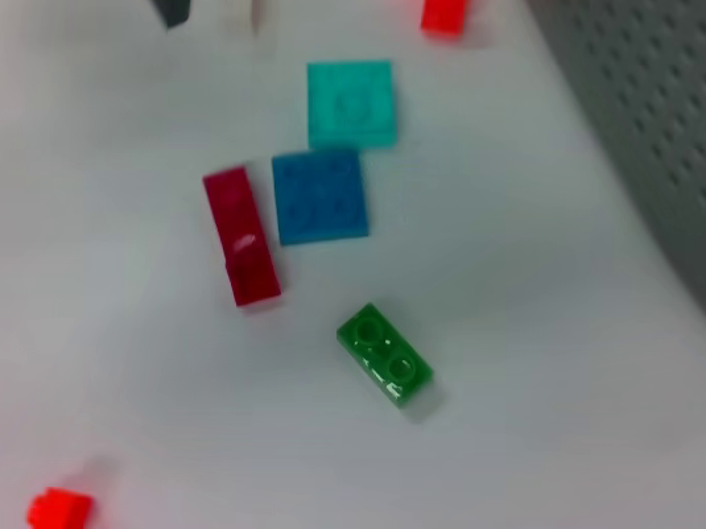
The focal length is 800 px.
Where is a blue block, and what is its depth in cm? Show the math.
Position in the image: (320, 199)
Opposite edges: (315, 152), (325, 239)
Size in pixels = √((325 − 315)² + (239 − 152)²) = 88 px
Real size ≈ 3.2 cm
Depth = focal length × real size / size in pixels = 800 × 3.2 / 88 = 29.1 cm
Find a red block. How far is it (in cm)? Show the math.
Position in the image: (250, 268)
Opposite edges: (223, 173), (259, 299)
Size in pixels = √((259 − 223)² + (299 − 173)²) = 131 px
Real size ≈ 4.8 cm
Depth = focal length × real size / size in pixels = 800 × 4.8 / 131 = 29.3 cm
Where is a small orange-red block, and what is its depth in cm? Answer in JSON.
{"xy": [56, 509], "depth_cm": 24.2}
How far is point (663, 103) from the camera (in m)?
0.240
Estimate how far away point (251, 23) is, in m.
0.322
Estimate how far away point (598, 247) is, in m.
0.284
